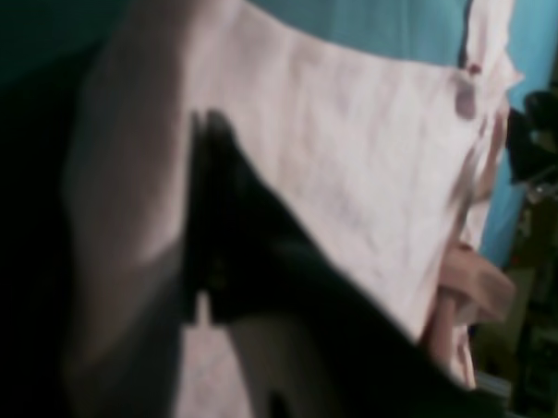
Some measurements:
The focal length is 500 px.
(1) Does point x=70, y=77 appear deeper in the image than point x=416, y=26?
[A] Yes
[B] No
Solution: B
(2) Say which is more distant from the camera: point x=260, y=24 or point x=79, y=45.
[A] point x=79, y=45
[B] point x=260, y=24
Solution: B
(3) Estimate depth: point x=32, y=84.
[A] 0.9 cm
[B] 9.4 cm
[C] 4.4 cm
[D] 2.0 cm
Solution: B
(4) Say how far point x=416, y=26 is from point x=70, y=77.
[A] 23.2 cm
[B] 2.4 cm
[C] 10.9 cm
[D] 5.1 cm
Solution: A
